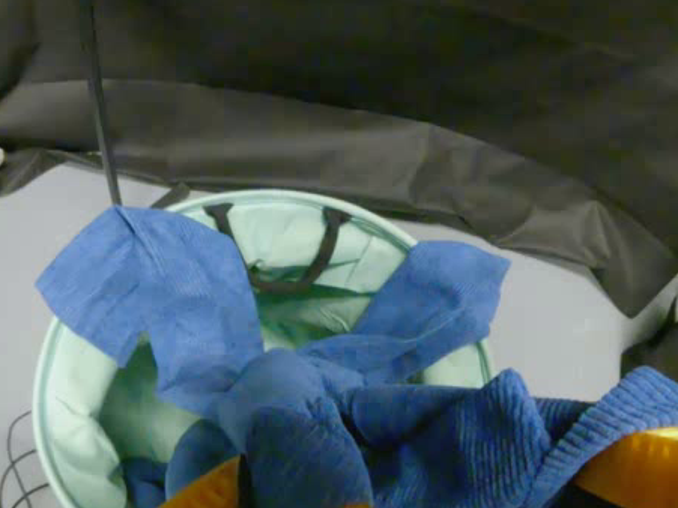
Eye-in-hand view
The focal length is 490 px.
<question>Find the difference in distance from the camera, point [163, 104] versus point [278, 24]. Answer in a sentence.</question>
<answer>Point [163, 104] is farther by 6.2 in.</answer>
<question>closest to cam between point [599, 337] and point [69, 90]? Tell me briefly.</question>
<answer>Point [69, 90].</answer>
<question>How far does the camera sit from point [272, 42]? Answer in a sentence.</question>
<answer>Its depth is about 25.7 in.</answer>
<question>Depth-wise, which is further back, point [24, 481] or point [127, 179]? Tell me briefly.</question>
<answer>Probably point [127, 179].</answer>
